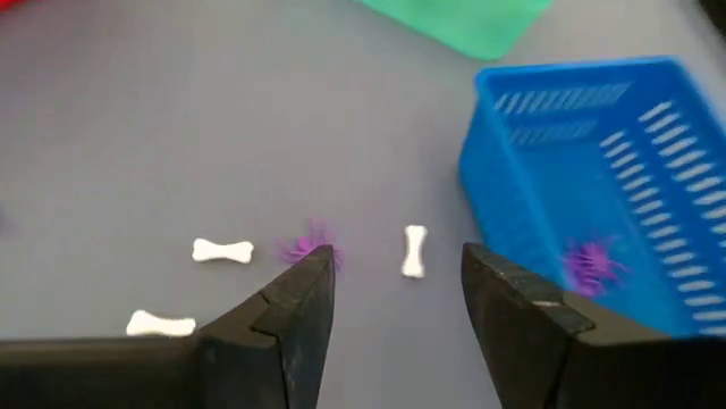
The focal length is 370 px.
> Which of the white bone @ column 148, row 324 or the purple spider @ column 591, row 267 could be slid left, as the camera sees it, without getting any closer to the other?
Options: the white bone | the purple spider
the white bone
> If something struck the blue tray @ column 593, row 153 on its right as seen in the photo, would the blue tray @ column 593, row 153 move toward the middle or the edge of the frame?
Options: the edge | the middle
the middle
> If the column index for the white bone @ column 148, row 324 were accidentally copied from the purple spider @ column 591, row 267, would it be too small or too large, with columns numbered left to right?
Options: too large | too small
too large
> After exchanging the two side halves of this picture, would the right half contain the part of the blue tray @ column 593, row 153?
Options: yes | no
no
